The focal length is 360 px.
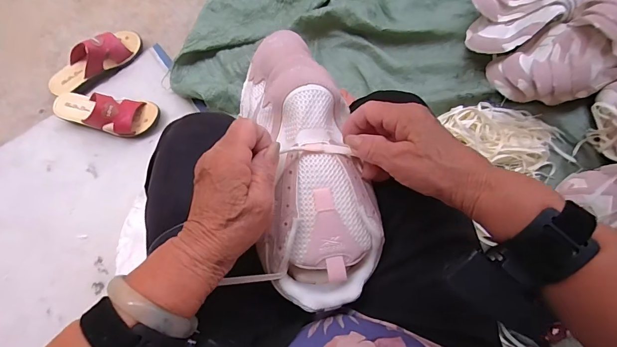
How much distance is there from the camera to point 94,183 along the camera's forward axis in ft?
2.574

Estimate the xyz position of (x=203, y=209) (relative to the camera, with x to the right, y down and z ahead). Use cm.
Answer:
(-7.3, 2.5, 25.0)

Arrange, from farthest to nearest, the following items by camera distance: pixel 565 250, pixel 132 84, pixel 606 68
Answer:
pixel 132 84
pixel 606 68
pixel 565 250

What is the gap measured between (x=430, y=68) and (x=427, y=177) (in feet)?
2.179

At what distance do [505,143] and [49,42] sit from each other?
109.5 cm

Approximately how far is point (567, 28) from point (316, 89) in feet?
2.297

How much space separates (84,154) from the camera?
2.626 ft

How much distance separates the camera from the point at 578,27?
0.719 m

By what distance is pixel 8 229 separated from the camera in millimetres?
756

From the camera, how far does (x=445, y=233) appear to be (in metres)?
0.323

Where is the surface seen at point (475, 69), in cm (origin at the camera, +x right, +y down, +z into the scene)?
(38.8, -24.2, 83.4)

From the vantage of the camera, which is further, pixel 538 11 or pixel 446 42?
pixel 446 42

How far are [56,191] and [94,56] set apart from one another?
0.311 m

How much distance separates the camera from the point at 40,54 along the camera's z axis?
86.2 centimetres

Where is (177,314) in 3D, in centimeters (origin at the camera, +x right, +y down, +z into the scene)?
(-8.5, 9.2, 23.3)

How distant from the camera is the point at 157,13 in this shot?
0.894 meters

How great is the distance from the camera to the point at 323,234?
307 mm

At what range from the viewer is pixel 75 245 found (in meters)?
0.756

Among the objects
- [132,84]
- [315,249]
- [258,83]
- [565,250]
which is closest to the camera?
[565,250]

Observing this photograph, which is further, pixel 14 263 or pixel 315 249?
pixel 14 263

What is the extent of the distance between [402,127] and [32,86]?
0.934m

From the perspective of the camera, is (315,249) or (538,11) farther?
(538,11)

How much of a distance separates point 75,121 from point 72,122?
0.030m
